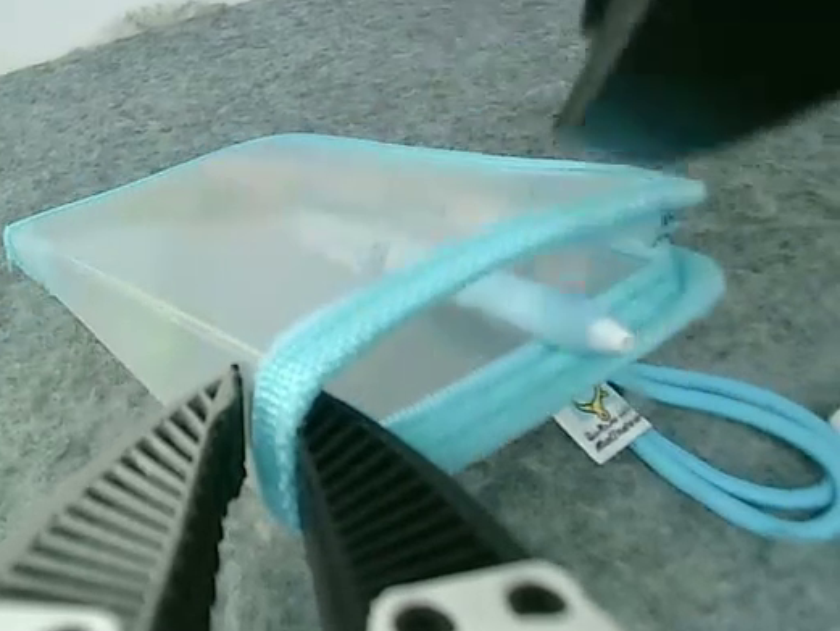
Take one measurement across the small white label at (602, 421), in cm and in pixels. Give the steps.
True size ≈ 2.0 cm
Opposite edges: (577, 444), (625, 400)
Apparent size = √((625 − 577)² + (444 − 400)²) = 65 px
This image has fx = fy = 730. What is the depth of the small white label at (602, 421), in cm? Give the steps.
Depth = focal length × true size / apparent size = 730 × 2.0 / 65 = 22.5 cm
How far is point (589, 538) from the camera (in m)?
0.195
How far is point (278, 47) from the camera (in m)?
0.391
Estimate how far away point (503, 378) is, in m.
0.138
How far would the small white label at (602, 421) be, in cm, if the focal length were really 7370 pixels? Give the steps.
Depth = focal length × true size / apparent size = 7370 × 2.0 / 65 = 226.8 cm
